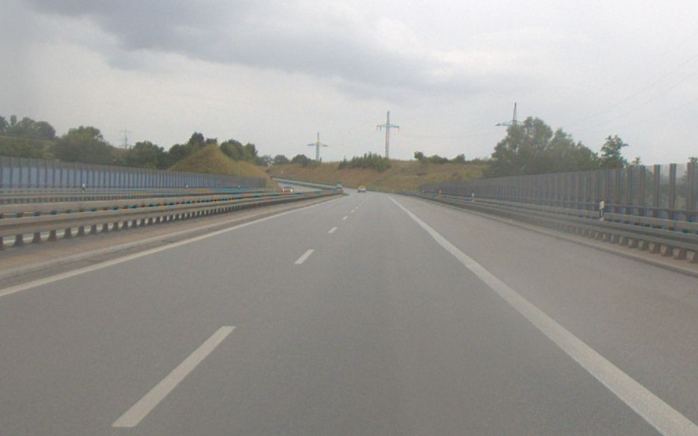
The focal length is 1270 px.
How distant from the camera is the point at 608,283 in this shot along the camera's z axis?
21.1 m

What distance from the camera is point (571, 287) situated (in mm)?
20207

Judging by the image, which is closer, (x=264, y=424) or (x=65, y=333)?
(x=264, y=424)

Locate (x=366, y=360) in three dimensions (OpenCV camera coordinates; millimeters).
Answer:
(164, 1234, 11631)

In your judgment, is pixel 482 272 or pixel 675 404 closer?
pixel 675 404

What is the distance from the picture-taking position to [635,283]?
21.1 metres

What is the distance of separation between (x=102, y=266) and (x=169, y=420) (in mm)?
16372

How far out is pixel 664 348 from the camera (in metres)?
12.6

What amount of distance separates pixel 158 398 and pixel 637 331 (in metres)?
6.59

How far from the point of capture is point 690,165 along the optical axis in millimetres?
32376

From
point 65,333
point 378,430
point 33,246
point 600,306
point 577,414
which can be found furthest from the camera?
point 33,246

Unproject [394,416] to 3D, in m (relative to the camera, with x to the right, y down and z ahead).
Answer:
(0.31, 1.28, 8.59)

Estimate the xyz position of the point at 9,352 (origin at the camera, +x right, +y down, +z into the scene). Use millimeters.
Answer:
(-3142, 1186, 11981)

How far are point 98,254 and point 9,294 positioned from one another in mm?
9175

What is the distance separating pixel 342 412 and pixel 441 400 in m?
0.94

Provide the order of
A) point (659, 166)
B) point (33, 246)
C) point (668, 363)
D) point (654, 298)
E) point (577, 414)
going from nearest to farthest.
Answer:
point (577, 414) < point (668, 363) < point (654, 298) < point (33, 246) < point (659, 166)

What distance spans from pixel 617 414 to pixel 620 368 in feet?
7.40

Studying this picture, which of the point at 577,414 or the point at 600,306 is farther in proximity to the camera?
the point at 600,306

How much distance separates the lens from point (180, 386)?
32.6 feet

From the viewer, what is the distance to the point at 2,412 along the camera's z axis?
876cm

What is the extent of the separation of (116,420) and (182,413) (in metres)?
0.50

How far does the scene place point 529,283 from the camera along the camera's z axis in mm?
21115

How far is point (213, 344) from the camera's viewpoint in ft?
41.3
